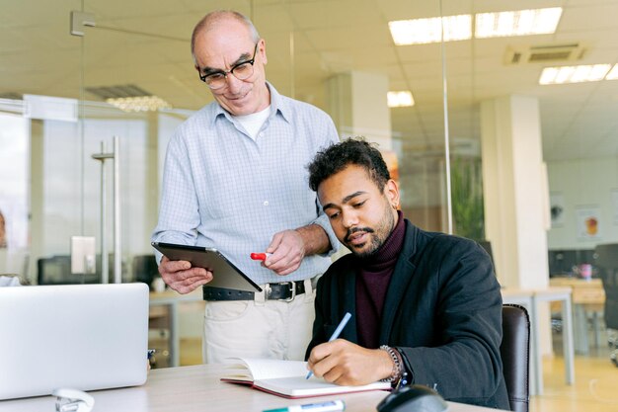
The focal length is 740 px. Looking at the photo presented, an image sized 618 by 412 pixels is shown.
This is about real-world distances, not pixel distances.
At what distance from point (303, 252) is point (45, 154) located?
277 cm

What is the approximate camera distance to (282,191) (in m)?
2.17

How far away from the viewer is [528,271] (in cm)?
496

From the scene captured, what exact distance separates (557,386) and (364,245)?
11.5 ft

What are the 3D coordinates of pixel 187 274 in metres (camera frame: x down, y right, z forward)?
(0.17, -0.30, 1.80)

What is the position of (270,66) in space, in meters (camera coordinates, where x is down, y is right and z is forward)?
(-1.00, -0.28, 5.29)

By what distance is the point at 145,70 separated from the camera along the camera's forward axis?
15.8ft

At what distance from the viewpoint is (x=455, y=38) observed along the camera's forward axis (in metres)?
4.85

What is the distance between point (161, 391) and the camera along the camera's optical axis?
4.81 ft

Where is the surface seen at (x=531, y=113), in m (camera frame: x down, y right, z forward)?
(-0.60, 1.45, 4.80)

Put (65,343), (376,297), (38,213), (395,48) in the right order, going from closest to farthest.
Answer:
(65,343) < (376,297) < (38,213) < (395,48)

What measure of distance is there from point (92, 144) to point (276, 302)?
2.72m

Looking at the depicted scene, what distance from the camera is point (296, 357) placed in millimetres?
2088

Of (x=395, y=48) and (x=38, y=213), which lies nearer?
(x=38, y=213)

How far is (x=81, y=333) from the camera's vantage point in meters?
1.43

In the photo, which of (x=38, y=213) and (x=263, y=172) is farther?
(x=38, y=213)

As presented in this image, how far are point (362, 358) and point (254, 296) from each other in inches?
31.2

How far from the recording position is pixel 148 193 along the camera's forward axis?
5.00 metres

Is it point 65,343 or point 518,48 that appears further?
point 518,48

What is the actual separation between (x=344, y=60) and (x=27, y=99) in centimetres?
225

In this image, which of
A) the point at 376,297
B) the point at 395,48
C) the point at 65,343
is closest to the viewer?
the point at 65,343

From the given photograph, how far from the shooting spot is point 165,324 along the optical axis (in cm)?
512

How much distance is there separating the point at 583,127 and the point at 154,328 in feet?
9.93
